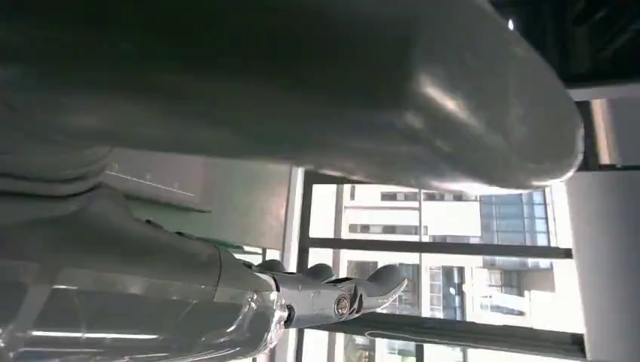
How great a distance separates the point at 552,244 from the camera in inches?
94.94

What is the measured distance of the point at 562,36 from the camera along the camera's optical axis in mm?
405

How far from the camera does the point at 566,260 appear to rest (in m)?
2.336

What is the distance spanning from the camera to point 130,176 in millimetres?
387

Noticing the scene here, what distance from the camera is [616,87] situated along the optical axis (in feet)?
1.235

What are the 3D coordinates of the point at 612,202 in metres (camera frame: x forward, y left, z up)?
(2.219, -2.003, -0.132)

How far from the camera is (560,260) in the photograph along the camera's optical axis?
7.719ft

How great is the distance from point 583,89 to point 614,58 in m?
0.049

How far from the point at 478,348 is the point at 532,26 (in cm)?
250.1

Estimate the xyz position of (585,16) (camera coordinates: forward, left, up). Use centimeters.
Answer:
(40.2, -32.9, 20.9)

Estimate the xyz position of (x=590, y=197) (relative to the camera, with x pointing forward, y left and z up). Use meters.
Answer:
(2.269, -1.894, -0.098)

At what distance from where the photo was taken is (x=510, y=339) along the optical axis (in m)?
2.280

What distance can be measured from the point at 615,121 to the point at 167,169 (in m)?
3.047

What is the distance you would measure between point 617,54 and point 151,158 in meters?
0.585

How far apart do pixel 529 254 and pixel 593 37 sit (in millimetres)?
2482

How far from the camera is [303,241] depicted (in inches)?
119.08

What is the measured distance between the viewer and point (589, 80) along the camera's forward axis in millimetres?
385
